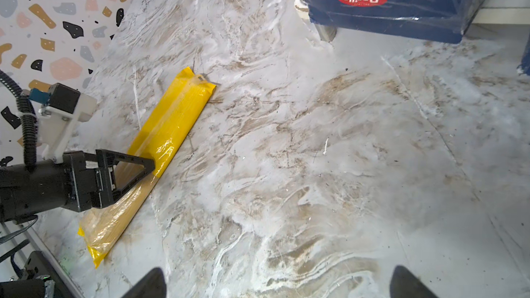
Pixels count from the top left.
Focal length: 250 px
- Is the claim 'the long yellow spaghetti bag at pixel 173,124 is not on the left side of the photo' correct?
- No
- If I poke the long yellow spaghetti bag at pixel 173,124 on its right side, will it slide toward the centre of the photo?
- No
